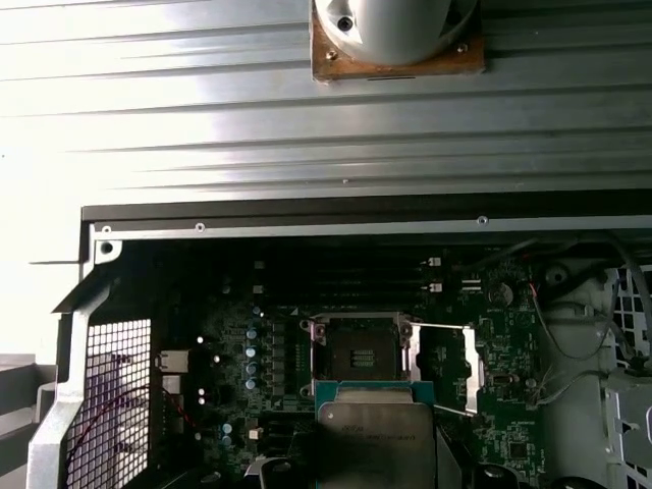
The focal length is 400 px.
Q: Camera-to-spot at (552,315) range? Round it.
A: 0.34 metres
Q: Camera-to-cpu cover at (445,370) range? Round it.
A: 0.33 metres
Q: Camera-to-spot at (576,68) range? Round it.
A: 0.36 metres
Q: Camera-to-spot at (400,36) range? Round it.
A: 0.34 metres
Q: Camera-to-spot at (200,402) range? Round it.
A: 0.33 metres
